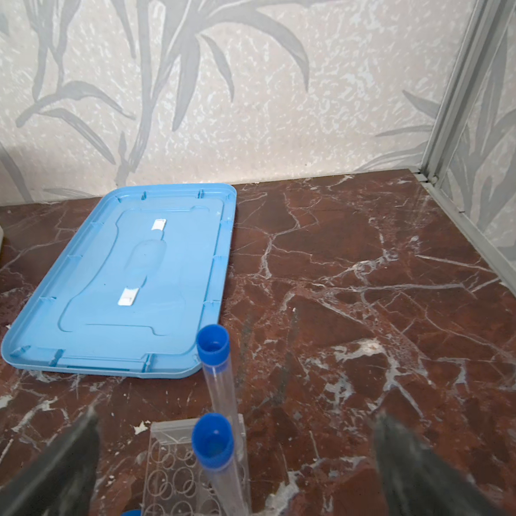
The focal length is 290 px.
### If the blue lid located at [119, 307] tows the blue cap located at [213, 443] behind it, which way is the pair heading in the image, left or right?
Left

### For an observer opposite the camera and looking at it, does the blue lid appear to the right of the blue cap located at [213, 443]?
Yes

### Would it be a mistake to say the blue lid is farther from the camera than the blue cap located at [213, 443]?
No

### If objects in the photo were listed from top to bottom, which of the blue lid or the blue cap located at [213, 443] would come later?
The blue cap

### If the image is read out row by row starting from the top, is the blue cap located at [213, 443] reached after the blue lid?
Yes

